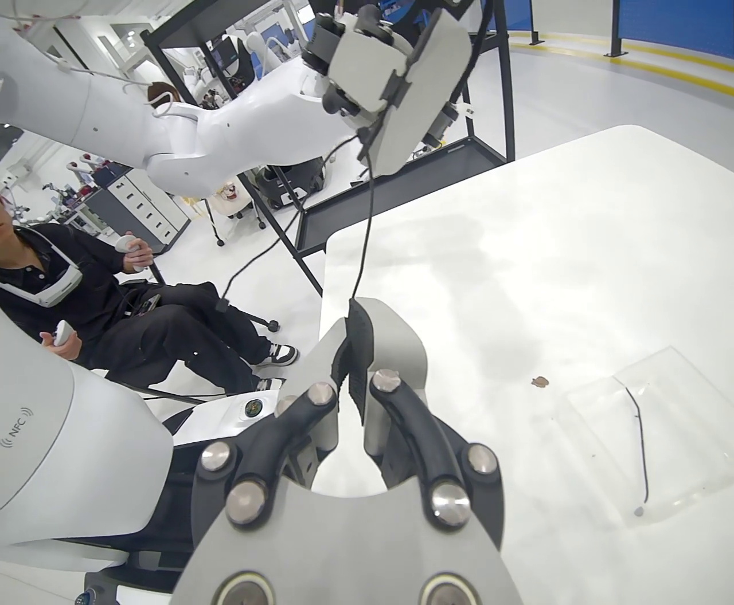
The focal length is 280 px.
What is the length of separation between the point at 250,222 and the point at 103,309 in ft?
4.295

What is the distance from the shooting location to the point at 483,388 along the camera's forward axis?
10.67 inches

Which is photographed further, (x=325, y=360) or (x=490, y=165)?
(x=490, y=165)

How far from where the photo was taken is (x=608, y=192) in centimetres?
36.6

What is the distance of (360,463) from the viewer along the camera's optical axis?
0.268m

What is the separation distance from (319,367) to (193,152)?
15.68 inches

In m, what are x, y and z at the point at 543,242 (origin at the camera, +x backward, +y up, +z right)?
(-0.357, 0.073, 0.246)

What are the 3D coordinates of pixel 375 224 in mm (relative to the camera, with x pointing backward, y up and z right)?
(-518, 135, 32)

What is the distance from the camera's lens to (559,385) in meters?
0.246

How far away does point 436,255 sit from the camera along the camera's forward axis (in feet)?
1.363

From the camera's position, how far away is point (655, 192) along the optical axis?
1.099 ft

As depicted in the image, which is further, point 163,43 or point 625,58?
point 625,58

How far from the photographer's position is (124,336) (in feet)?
2.688

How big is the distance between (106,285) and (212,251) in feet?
3.789

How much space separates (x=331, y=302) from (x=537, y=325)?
0.273 m

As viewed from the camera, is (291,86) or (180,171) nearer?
(291,86)

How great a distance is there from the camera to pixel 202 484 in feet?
0.201
